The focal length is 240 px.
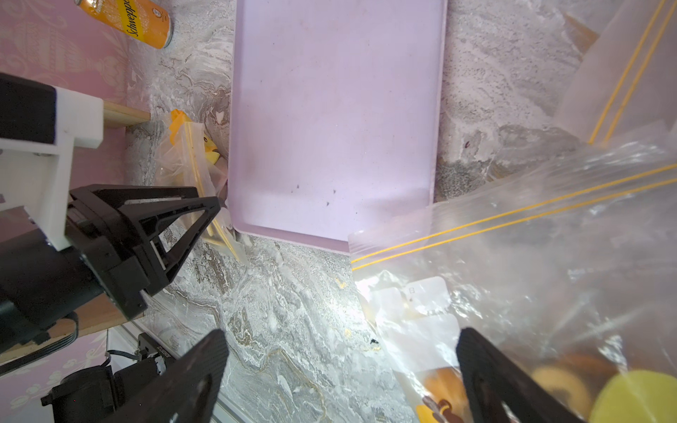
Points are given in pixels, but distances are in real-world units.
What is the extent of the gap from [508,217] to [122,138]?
0.77m

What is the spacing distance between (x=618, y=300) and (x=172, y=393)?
19.7 cm

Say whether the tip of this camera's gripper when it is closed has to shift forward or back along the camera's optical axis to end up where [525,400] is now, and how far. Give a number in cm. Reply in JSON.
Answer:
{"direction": "back", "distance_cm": 3.1}

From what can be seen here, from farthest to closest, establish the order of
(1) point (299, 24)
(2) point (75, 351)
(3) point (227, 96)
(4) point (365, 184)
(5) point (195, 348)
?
(2) point (75, 351) → (3) point (227, 96) → (1) point (299, 24) → (4) point (365, 184) → (5) point (195, 348)

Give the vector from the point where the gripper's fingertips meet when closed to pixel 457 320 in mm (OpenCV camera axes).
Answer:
(75, 17, 56)

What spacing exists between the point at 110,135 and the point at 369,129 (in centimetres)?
68.7

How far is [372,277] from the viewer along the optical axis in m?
0.18

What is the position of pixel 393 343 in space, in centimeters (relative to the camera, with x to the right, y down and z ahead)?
(3.8, 8.8, 16.4)

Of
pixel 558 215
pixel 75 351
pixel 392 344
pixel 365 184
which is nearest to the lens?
pixel 558 215

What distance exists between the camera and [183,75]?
42.2 cm

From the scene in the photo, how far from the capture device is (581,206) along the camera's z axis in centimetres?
12.5

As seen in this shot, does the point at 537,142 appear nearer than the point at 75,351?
Yes

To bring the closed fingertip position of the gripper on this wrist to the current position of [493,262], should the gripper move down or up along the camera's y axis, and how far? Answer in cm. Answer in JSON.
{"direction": "up", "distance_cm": 1.9}

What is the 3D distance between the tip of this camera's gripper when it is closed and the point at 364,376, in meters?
0.18

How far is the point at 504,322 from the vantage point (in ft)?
0.46

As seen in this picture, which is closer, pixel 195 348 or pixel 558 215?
pixel 195 348

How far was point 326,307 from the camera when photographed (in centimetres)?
26.0

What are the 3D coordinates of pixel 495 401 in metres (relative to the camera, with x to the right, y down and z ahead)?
(0.052, 0.060, 0.079)

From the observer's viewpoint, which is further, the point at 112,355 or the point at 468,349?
the point at 112,355

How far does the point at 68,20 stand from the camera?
51.0 centimetres

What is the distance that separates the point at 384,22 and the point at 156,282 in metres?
0.29

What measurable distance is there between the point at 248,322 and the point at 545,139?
36.9 centimetres

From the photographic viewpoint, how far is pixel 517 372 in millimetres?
71

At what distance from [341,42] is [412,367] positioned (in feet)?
0.91

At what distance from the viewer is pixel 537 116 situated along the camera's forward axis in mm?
167

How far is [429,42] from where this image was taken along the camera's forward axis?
20.1 centimetres

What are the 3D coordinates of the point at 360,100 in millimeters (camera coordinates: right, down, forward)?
(21, -98, 235)
